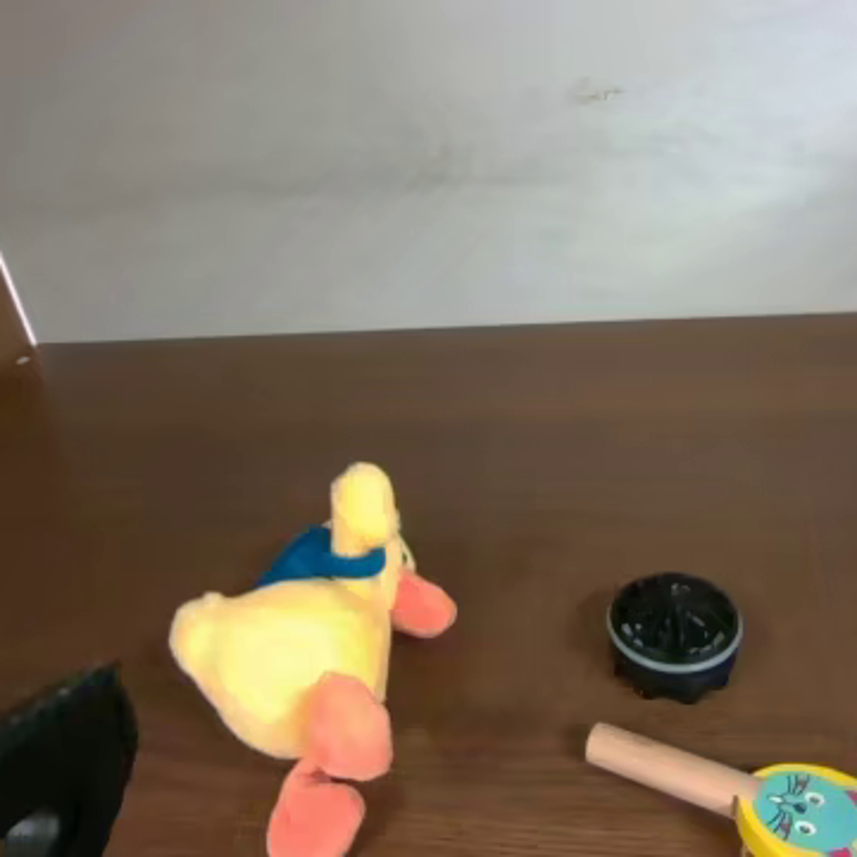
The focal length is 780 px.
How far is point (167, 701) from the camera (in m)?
0.327
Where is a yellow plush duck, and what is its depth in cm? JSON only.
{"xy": [279, 651], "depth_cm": 26.6}
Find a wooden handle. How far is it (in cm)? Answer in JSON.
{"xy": [698, 782], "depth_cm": 25.5}
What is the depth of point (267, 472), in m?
0.478
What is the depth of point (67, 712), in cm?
8.2
